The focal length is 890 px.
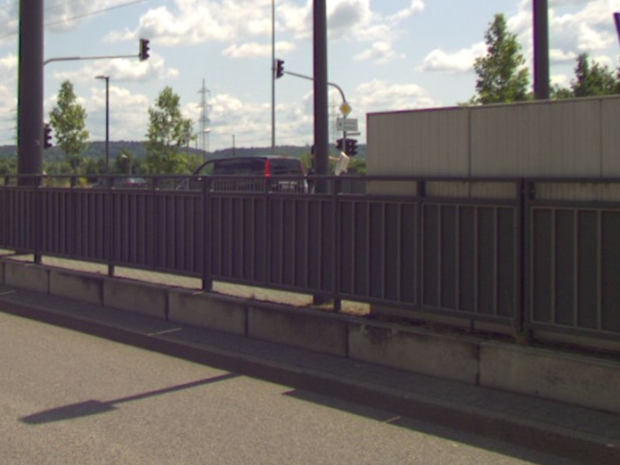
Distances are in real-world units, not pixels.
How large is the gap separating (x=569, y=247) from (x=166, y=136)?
5267cm

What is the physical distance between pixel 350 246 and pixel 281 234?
25.1 inches

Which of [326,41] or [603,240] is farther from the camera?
[326,41]

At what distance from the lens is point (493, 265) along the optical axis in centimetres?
564

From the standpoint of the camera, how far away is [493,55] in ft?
134

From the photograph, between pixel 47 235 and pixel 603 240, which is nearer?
pixel 603 240

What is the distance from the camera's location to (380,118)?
20.4 feet

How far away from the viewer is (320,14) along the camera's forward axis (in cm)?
672

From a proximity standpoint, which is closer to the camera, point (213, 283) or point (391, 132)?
point (391, 132)

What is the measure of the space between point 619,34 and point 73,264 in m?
11.3

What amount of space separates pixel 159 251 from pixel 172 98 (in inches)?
1981

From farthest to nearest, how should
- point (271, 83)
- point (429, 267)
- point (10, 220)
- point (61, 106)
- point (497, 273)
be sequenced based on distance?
point (61, 106)
point (271, 83)
point (10, 220)
point (429, 267)
point (497, 273)

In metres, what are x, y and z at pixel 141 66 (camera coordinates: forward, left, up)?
(34.54, 6.70, 6.40)

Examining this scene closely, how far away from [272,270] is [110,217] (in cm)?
219

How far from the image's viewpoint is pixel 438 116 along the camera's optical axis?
595 cm

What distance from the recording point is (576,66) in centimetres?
6940

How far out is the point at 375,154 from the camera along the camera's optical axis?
6.27 meters

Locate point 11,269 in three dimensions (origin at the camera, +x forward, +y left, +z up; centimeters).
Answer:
(947, 328, -42)

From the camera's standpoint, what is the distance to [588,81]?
68.5 meters

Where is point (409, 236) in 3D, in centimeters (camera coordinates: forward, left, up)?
(608, -63, -2)

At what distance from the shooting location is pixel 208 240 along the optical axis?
7383 mm

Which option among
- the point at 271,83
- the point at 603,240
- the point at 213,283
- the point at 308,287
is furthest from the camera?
the point at 271,83

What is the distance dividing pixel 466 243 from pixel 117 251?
144 inches
